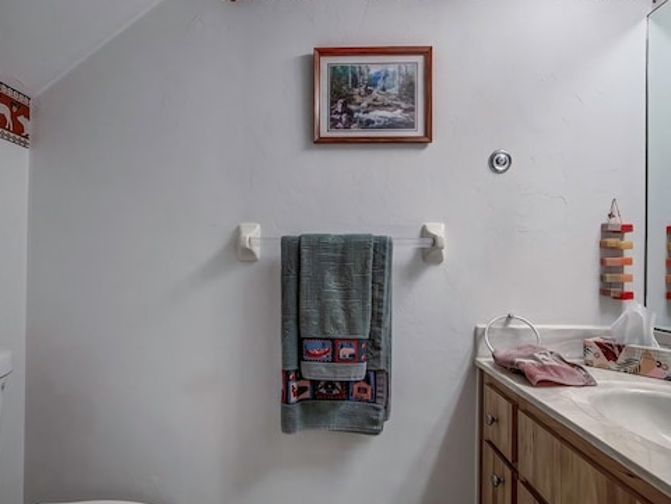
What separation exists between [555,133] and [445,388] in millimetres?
960

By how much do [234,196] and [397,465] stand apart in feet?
3.59

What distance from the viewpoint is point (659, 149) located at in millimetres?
1282

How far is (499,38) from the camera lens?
4.27 ft

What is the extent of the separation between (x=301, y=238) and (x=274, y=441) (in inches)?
28.1

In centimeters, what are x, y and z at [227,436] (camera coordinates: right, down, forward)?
(-39, 65, 126)

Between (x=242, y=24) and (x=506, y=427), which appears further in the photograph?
(x=242, y=24)

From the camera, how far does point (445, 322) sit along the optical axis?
129 centimetres

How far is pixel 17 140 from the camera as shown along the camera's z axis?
1.22 metres

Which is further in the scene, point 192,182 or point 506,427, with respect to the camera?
point 192,182

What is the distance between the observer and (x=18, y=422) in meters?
1.24

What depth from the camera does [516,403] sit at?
1.03 m

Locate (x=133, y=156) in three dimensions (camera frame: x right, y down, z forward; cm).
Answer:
(-73, -34, 127)

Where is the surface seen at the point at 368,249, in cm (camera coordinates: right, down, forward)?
(10, -1, 121)

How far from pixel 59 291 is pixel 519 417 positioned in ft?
5.05

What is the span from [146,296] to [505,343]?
1.26 m

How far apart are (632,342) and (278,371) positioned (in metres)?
1.14

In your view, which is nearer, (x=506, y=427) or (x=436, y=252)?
(x=506, y=427)

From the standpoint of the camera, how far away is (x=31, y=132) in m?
1.26

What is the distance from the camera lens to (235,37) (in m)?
1.28

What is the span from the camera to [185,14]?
1.27 m
